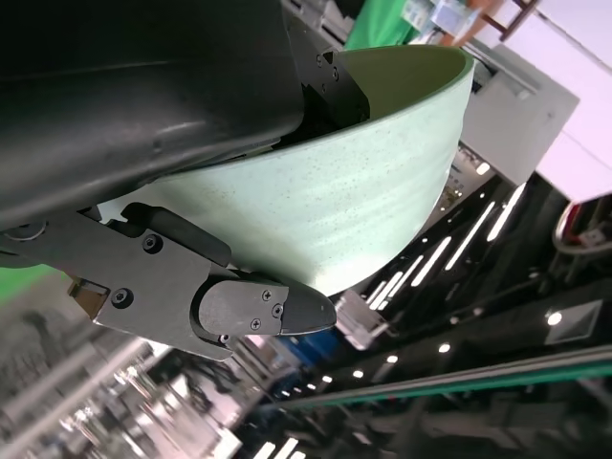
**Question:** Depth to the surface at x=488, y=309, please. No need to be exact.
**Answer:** The surface at x=488, y=309 sits about 5.0 m away.

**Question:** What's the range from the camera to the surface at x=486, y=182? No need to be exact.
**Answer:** 6.0 m.

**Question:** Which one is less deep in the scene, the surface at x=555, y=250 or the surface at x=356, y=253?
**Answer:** Looks like the surface at x=356, y=253.

